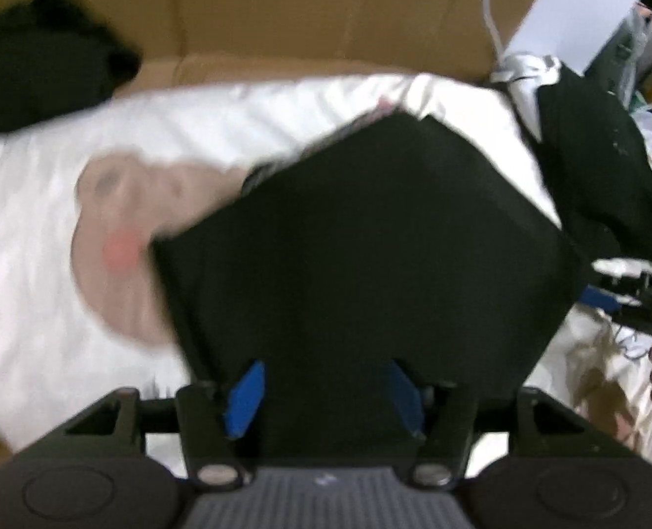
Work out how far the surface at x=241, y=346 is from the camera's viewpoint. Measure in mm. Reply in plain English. The estimated depth of the surface at x=241, y=346 from the camera is 253 millimeters.
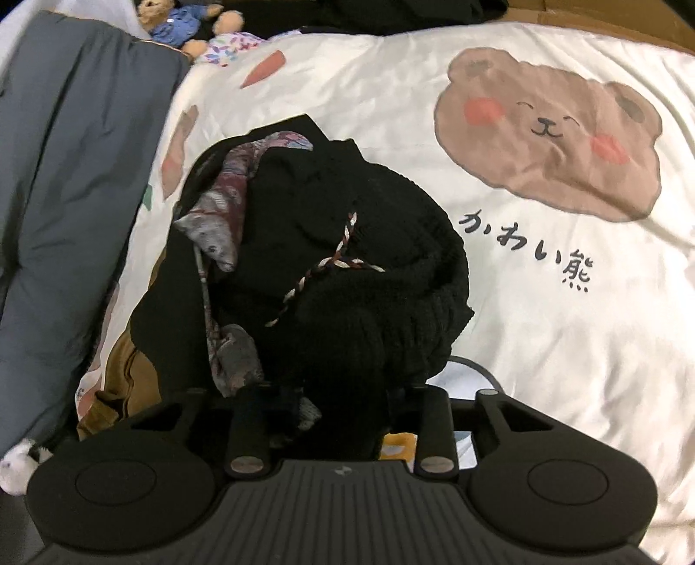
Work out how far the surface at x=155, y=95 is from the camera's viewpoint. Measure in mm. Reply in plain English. The estimated depth of the surface at x=155, y=95 from the camera is 441 millimeters.
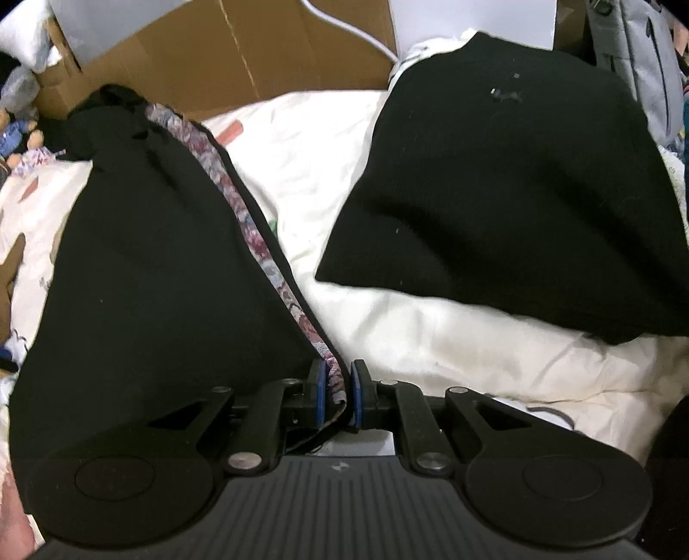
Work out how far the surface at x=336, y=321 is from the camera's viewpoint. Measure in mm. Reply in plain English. The estimated depth of the surface at x=336, y=321 from the camera is 200 millimeters.
